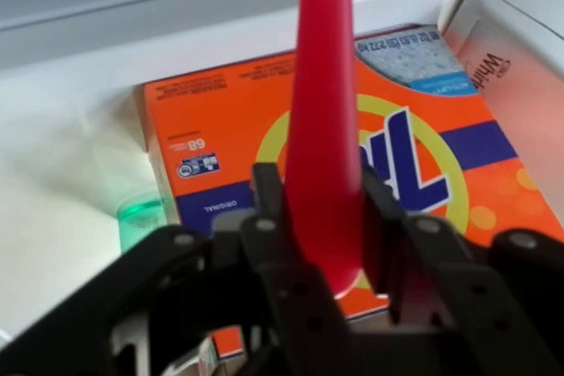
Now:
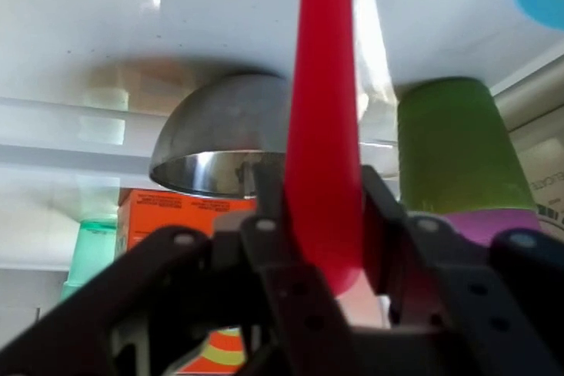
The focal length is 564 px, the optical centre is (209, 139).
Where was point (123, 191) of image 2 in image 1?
[136, 103]
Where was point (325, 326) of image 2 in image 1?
on the gripper
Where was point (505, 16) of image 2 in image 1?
out of view
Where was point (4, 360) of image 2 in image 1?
on the gripper
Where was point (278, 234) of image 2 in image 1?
on the gripper
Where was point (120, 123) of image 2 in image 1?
out of view
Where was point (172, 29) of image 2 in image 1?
out of view
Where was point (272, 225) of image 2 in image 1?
on the gripper
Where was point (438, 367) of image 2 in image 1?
on the gripper
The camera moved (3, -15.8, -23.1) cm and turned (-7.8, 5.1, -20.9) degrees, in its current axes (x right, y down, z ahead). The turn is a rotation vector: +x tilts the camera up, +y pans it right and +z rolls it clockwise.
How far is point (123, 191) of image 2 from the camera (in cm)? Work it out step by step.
Same point in image 1: (136, 103)
Lens distortion: small
Corrected for the turn = (136, 103) rotated by (7.8, -5.1, 20.9) degrees = (116, -9)
Disparity in y = -9 - 191 = -200 px
Pixels from centre = -9 - 139 = -148 px
Depth = (focal length * move down - pixels from centre * move ahead) / disparity = (564 * (-15.8) - (-148) * (-23.1)) / (-200) = (-8911.2 - 3418.8) / (-200) = -12330 / (-200) = 61.6 cm
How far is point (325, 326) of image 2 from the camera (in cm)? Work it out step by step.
Same point in image 1: it moves with the camera, so can't triangulate
Depth by eye: about 8.7 cm
